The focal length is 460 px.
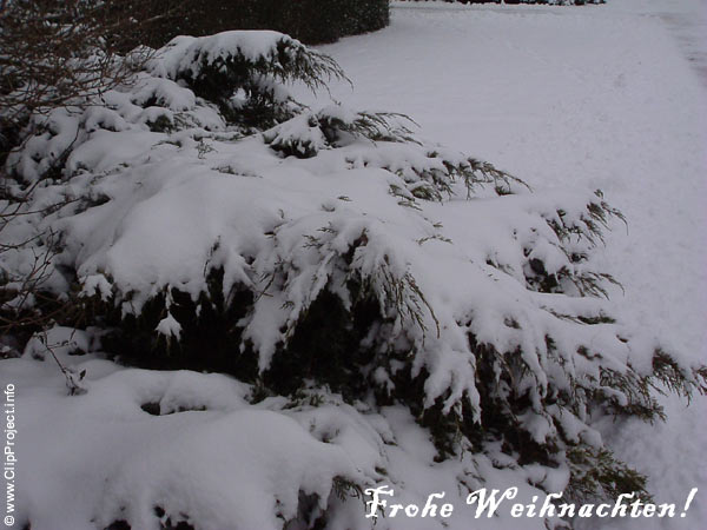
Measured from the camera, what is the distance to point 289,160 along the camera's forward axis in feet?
10.2

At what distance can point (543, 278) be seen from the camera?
2.85 metres

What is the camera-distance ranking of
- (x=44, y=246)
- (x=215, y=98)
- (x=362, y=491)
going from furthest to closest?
(x=215, y=98)
(x=44, y=246)
(x=362, y=491)

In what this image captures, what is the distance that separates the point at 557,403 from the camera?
2.24 metres

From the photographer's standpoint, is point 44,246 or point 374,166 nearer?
point 44,246

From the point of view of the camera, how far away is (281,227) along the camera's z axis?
2.15m

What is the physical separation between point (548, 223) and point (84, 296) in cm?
271

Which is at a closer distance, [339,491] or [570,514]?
[339,491]

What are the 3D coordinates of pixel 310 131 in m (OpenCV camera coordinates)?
(-0.30, -0.93, 3.21)

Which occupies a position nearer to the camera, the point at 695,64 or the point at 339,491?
the point at 339,491

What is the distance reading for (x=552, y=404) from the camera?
2.25 metres

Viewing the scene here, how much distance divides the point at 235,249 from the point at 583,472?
1930 mm

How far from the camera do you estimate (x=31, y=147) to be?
338cm

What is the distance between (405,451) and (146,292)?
1345mm

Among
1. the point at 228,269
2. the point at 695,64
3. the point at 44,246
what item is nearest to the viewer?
the point at 228,269

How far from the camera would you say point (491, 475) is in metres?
2.07

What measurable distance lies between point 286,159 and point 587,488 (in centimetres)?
254

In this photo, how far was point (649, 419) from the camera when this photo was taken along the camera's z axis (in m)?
2.65

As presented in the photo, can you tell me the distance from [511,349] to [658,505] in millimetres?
1270

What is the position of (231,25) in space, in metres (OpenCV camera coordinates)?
(-2.75, -5.41, 10.47)

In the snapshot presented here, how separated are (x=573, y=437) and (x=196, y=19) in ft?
35.5

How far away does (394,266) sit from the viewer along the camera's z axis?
5.96 ft

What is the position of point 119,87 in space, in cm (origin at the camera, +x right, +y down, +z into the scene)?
(-200, -152, 397)
